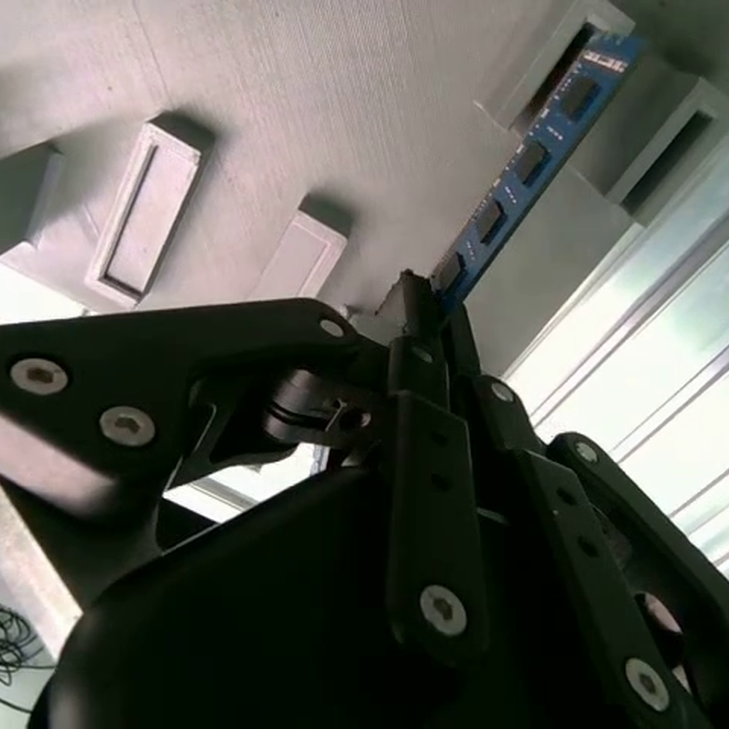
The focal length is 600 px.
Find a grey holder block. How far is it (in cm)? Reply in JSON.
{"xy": [172, 148], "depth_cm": 16.5}
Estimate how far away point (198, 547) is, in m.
0.066
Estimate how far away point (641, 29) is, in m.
0.156
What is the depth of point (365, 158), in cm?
17.6
